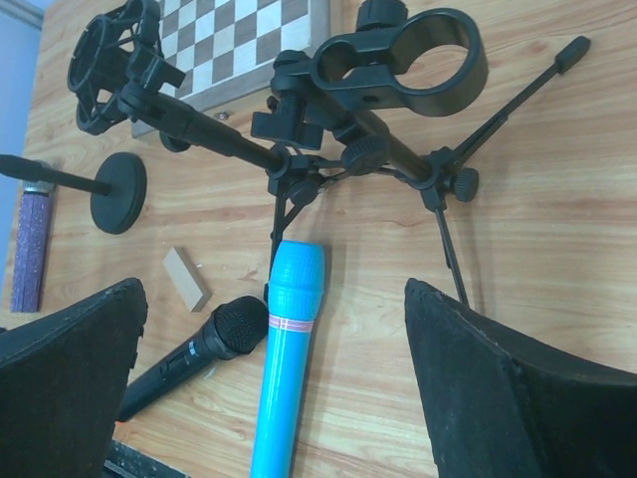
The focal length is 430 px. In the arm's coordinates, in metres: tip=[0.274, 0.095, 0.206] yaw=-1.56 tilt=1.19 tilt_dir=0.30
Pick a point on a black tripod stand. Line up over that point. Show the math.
Black tripod stand: pixel (333, 85)
Where the gripper would land: (441, 309)
Offset right in the image ≈ 0.029 m (measured in the arm's xy plane; from this camera angle, the point appears left of the landing spot)
Offset up in the image ≈ 0.067 m
Image right, in the arm's axes = (cos(yaw), sin(yaw)) = (cos(-1.56), sin(-1.56)) = (0.011, -1.000)
Image up, in the arm's axes = (-sin(yaw), cos(yaw)) = (1.000, 0.011)
Move = offset right * image right + offset up * image up = 0.029 * (0.011, -1.000) + 0.067 * (1.000, 0.011) = (0.067, -0.028) m
New position = tip + move = (0.274, 0.095) + (0.067, -0.028) = (0.341, 0.067) m
Length of the move = sqrt(0.067^2 + (-0.028)^2) = 0.073 m
Lined up before the move (within 0.02 m)? 0.073 >= 0.02, so no
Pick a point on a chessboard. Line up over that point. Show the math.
Chessboard: pixel (225, 37)
Where the gripper would land: (441, 309)
Offset right in the image ≈ -0.191 m
Offset up in the image ≈ 0.288 m
Image right, in the arm's axes = (cos(yaw), sin(yaw)) = (cos(-1.56), sin(-1.56)) = (0.011, -1.000)
Image up, in the arm's axes = (-sin(yaw), cos(yaw)) = (1.000, 0.011)
Move = offset right * image right + offset up * image up = -0.191 * (0.011, -1.000) + 0.288 * (1.000, 0.011) = (0.286, 0.194) m
New position = tip + move = (0.274, 0.095) + (0.286, 0.194) = (0.560, 0.289) m
Length of the move = sqrt(0.286^2 + 0.194^2) = 0.346 m
Lined up before the move (within 0.02 m)? 0.346 >= 0.02, so no
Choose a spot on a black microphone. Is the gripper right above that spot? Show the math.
Black microphone: pixel (225, 339)
Where the gripper would land: (441, 309)
Offset right in the image ≈ -0.169 m
Offset up in the image ≈ -0.021 m
Image right, in the arm's axes = (cos(yaw), sin(yaw)) = (cos(-1.56), sin(-1.56)) = (0.011, -1.000)
Image up, in the arm's axes = (-sin(yaw), cos(yaw)) = (1.000, 0.011)
Move = offset right * image right + offset up * image up = -0.169 * (0.011, -1.000) + (-0.021) * (1.000, 0.011) = (-0.023, 0.169) m
New position = tip + move = (0.274, 0.095) + (-0.023, 0.169) = (0.251, 0.264) m
Length of the move = sqrt((-0.023)^2 + 0.169^2) = 0.171 m
Lined up (within 0.02 m)? 0.171 >= 0.02, so no
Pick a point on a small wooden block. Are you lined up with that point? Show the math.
Small wooden block: pixel (193, 291)
Where the gripper would land: (441, 309)
Offset right in the image ≈ -0.246 m
Offset up in the image ≈ 0.026 m
Image right, in the arm's axes = (cos(yaw), sin(yaw)) = (cos(-1.56), sin(-1.56)) = (0.011, -1.000)
Image up, in the arm's axes = (-sin(yaw), cos(yaw)) = (1.000, 0.011)
Move = offset right * image right + offset up * image up = -0.246 * (0.011, -1.000) + 0.026 * (1.000, 0.011) = (0.023, 0.246) m
New position = tip + move = (0.274, 0.095) + (0.023, 0.246) = (0.297, 0.341) m
Length of the move = sqrt(0.023^2 + 0.246^2) = 0.247 m
Lined up (within 0.02 m)? 0.247 >= 0.02, so no
